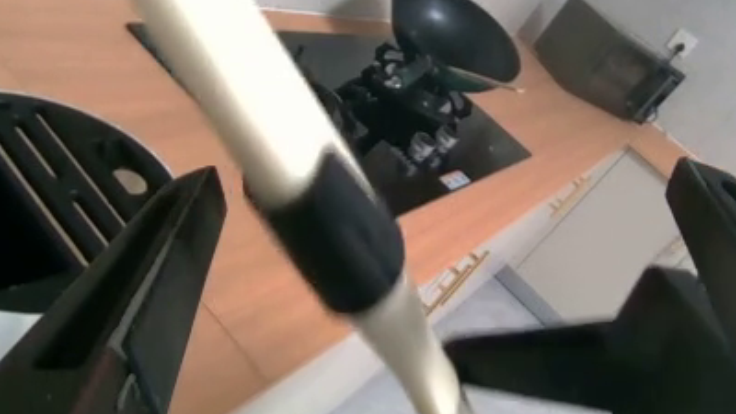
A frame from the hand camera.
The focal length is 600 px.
What is the depth value of the point at (475, 48)?
a) 164.0 inches
b) 85.6 inches
c) 23.3 inches
d) 44.7 inches
d

how far away is the point at (698, 337) from the camera in this shot
a) 11.6 inches
b) 6.4 inches
b

Could you tell me how far apart the point at (475, 48) and the point at (24, 161) really are?
a) 38.2 inches
b) 17.7 inches
c) 176.9 inches
d) 82.2 inches
a

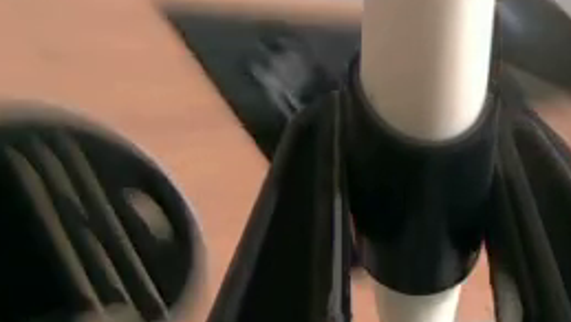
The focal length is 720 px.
What is the depth value of the point at (111, 60)?
a) 17.3 inches
b) 29.7 inches
b

how far away is the point at (261, 40) from the camera in this shot
a) 57.7 inches
b) 16.3 inches
c) 24.8 inches
d) 37.8 inches
d

Could you tell me how far apart the point at (3, 69) and the point at (142, 89) really are?
a) 3.7 inches
b) 5.5 inches
b

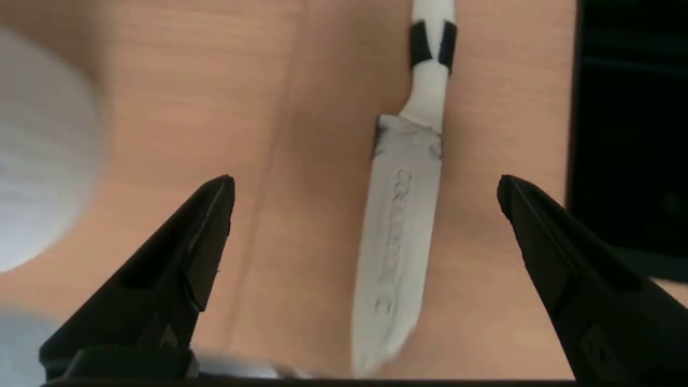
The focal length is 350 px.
What is the depth value of the point at (542, 253)?
a) 4.0 inches
b) 5.6 inches
c) 2.0 inches
d) 2.9 inches
a

how far away is the point at (678, 255) from the camera in this shot
a) 39.4 inches
b) 8.2 inches
c) 18.0 inches
d) 86.6 inches
b

Could you tell me how far apart the point at (678, 255) and the point at (186, 138) really are?
a) 7.6 inches
b) 12.8 inches
b

